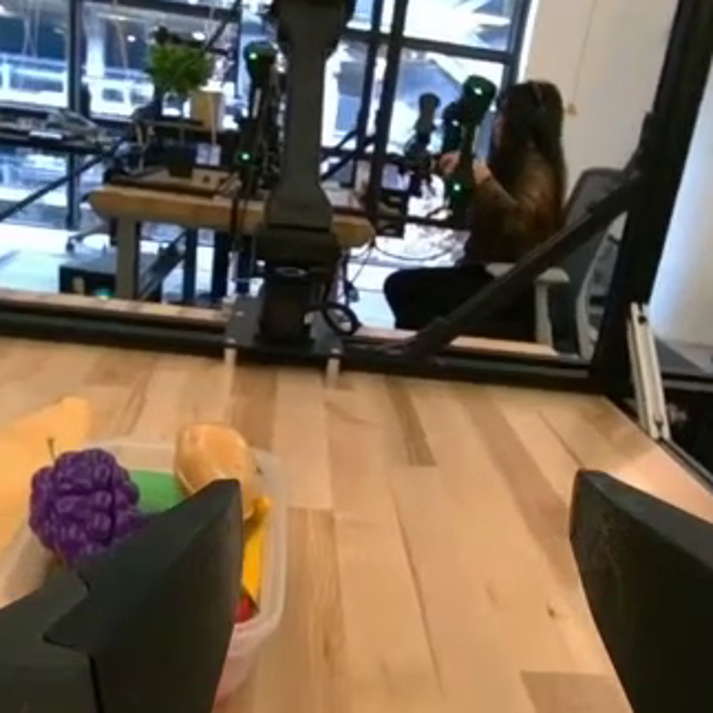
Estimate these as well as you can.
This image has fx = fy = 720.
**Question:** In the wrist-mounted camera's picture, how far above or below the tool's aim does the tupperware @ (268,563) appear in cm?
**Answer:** Down 14.3 centimetres

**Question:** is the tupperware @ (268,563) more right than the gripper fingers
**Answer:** No

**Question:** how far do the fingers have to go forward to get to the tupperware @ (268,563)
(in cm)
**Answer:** About 19.7 centimetres

